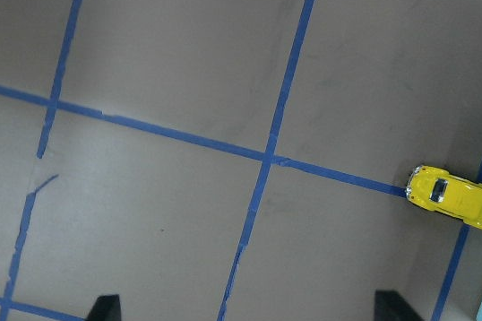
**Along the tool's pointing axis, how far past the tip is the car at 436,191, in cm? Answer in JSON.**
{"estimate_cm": 28.1}

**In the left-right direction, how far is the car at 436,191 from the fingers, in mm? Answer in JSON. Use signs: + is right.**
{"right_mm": 224}

